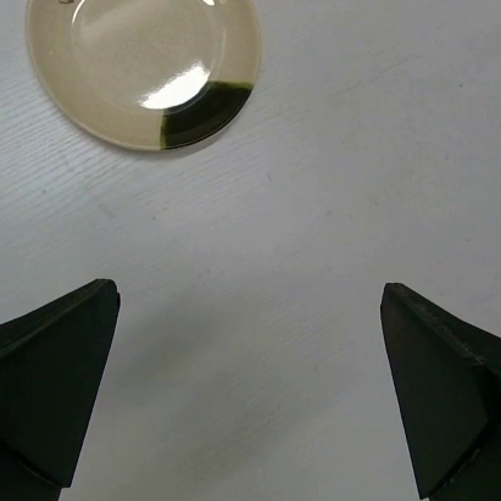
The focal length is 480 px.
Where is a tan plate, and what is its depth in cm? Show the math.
Pixel: (144, 27)
Endpoints: (28, 45), (259, 45)
Size in the image = 259 − 28 = 231 px
True size ≈ 15.6 cm
Distance = focal length × true size / size in the image = 480 × 15.6 / 231 = 32.4 cm
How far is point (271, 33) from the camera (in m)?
0.355
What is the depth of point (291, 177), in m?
0.362
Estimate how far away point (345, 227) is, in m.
0.376
